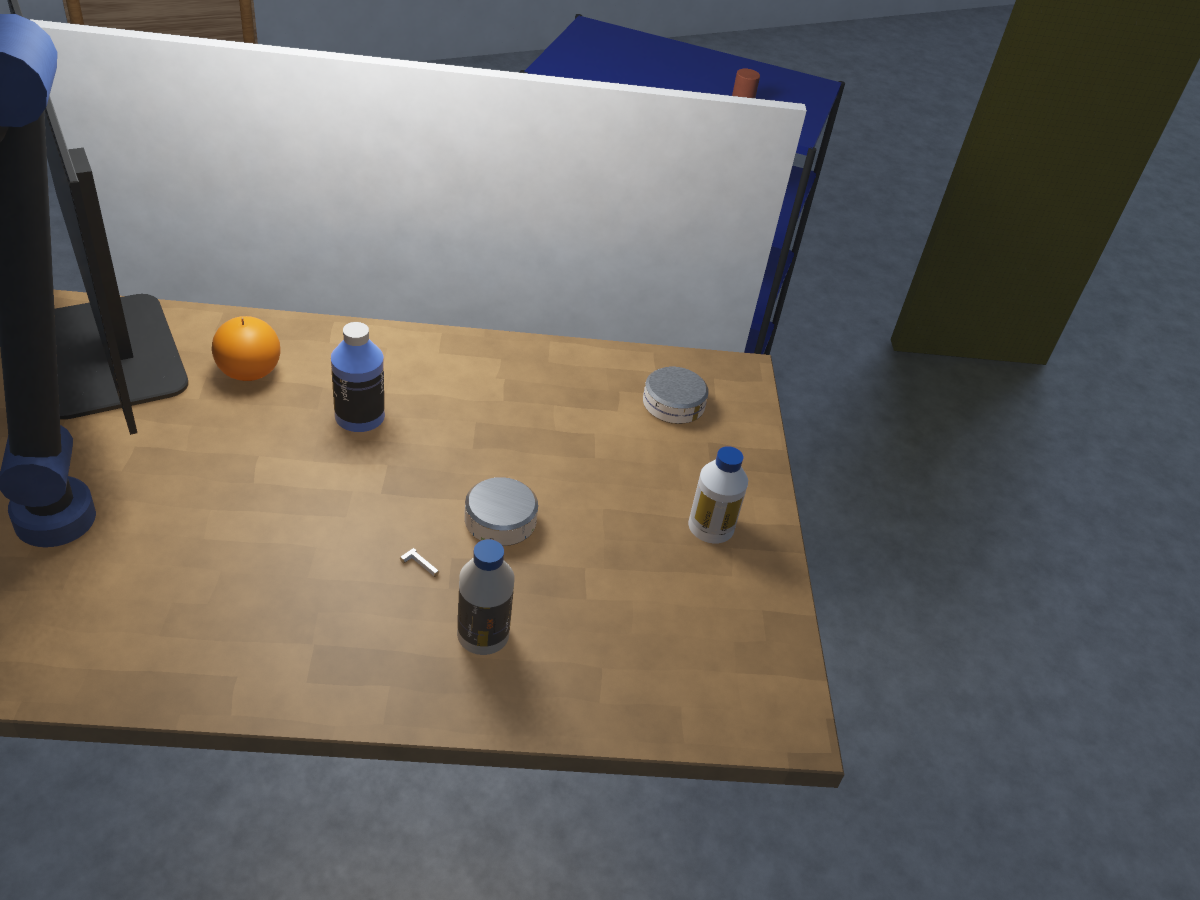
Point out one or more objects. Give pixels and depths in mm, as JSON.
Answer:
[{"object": "can", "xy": [501, 511], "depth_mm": 1280}, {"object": "bottle", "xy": [358, 380], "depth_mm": 1340}]

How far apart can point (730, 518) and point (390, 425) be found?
447 mm

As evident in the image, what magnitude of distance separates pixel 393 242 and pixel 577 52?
0.68 m

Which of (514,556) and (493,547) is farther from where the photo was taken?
(514,556)

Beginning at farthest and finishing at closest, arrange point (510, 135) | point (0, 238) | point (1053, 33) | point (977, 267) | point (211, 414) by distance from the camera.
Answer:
point (977, 267), point (1053, 33), point (510, 135), point (211, 414), point (0, 238)

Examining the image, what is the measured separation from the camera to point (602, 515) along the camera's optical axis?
4.402 feet

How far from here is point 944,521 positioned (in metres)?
2.76

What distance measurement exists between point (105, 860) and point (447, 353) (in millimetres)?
1130

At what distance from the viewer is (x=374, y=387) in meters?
1.36

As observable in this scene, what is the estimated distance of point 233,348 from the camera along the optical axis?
4.553 ft

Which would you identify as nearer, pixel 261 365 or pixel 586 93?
pixel 261 365

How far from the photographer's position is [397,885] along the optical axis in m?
1.95

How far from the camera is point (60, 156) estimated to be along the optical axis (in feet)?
3.45

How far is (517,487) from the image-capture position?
1311 mm

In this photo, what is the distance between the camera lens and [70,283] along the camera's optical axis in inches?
120.02

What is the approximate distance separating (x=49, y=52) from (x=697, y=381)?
2.807ft

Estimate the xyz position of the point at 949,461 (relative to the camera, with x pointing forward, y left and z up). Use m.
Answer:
(2.928, -0.920, -0.030)

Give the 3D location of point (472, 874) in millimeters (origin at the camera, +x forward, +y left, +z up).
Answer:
(1977, 227, -755)
